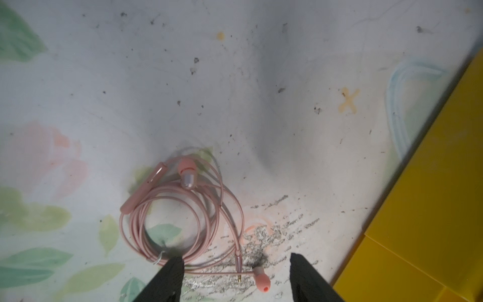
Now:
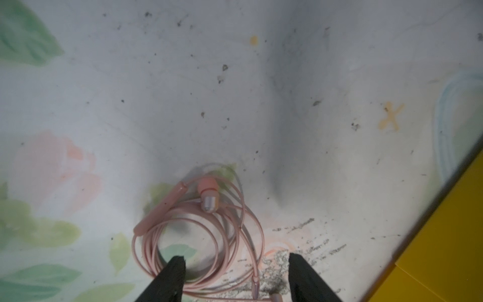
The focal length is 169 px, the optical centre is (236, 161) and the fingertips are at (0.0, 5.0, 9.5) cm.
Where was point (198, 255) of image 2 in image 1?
[183, 233]
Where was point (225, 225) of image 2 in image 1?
[206, 204]
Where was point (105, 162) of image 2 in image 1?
[90, 148]
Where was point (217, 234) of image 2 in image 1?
[199, 212]
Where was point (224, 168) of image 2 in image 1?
[201, 152]
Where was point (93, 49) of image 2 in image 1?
[75, 46]
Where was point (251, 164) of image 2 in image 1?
[226, 147]
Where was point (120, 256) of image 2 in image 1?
[110, 237]
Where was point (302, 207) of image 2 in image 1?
[276, 185]
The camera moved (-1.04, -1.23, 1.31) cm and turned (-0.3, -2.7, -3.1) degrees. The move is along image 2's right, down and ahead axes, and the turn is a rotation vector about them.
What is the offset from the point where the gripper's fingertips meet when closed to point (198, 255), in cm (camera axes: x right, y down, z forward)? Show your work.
Match in image 1: (183, 233)
Lens distortion: small
Without the rotation = (183, 233) rotated by (0.3, 2.7, 3.1) degrees = (188, 228)
Shift in y = 228 - 255 = -27 px
Pixels from centre = 228 - 161 = 67 px
Depth = (focal length · move down - pixels from centre · move ahead) / shift = (169 · (-1.23) - 67 · 1.31) / (-27) = (-207.87 - 87.77) / (-27) = -295.64 / (-27) = 10.9 cm
Right of the camera ≈ -2.4 cm
Down from the camera ≈ 5.6 cm
From the fingertips = (right, down, depth) - fingertips = (-2.4, 5.6, 10.9) - (0.0, 5.0, 9.5) = (-2.4, 0.6, 1.4) cm
If I closed now, would that point be between the fingertips? maybe
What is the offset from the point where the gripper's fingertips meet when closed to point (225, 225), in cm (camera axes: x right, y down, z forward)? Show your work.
Match in image 1: (206, 204)
Lens distortion: small
Without the rotation = (206, 204) rotated by (0.3, 2.7, 3.1) degrees = (212, 201)
Shift in y = 201 - 225 = -24 px
Pixels from centre = 201 - 161 = 40 px
Depth = (focal length · move down - pixels from centre · move ahead) / shift = (169 · (-1.23) - 40 · 1.31) / (-24) = (-207.87 - 52.4) / (-24) = -260.27 / (-24) = 10.8 cm
Right of the camera ≈ -0.7 cm
Down from the camera ≈ 3.8 cm
From the fingertips = (right, down, depth) - fingertips = (-0.7, 3.8, 10.8) - (0.0, 5.0, 9.5) = (-0.7, -1.2, 1.3) cm
If I closed now, would that point be between the fingertips? no
